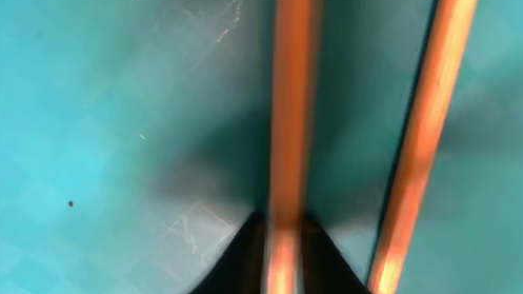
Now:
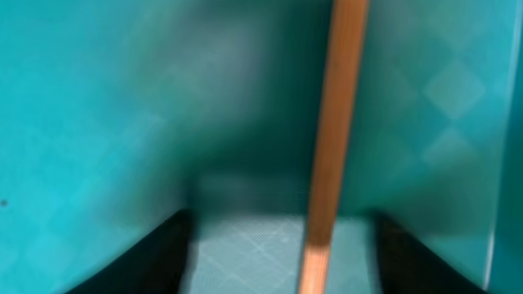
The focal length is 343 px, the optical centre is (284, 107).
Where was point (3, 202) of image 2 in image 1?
[70, 203]
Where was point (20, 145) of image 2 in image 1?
[90, 148]
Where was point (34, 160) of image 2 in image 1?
[103, 163]
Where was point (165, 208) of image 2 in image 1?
[237, 215]
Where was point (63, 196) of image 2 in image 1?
[132, 200]
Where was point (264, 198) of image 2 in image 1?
[339, 209]
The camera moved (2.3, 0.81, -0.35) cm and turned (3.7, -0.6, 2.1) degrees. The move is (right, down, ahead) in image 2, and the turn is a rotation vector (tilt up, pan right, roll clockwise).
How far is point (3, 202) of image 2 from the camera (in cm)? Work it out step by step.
Match in image 1: (70, 203)
Lens distortion: small
Without the rotation = (70, 203) rotated by (-3.7, 0.6, -2.1) degrees = (75, 235)
Shift in x = 75 - 3 = 72 px
Pixels from centre = 75 - 284 = -209 px
Depth = (focal length × move right - pixels from centre × move ahead) / shift = (343 × 2.3 - (-209) × (-0.35)) / 72 = (788.9 - 73.15) / 72 = 715.75 / 72 = 9.9 cm
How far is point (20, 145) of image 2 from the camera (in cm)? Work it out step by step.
Match in image 1: (90, 148)
Lens distortion: small
Without the rotation = (90, 148) rotated by (-3.7, 0.6, -2.1) degrees = (95, 177)
Shift in x = 95 - 20 = 75 px
Pixels from centre = 95 - 284 = -189 px
Depth = (focal length × move right - pixels from centre × move ahead) / shift = (343 × 2.3 - (-189) × (-0.35)) / 75 = (788.9 - 66.15) / 75 = 722.75 / 75 = 9.6 cm
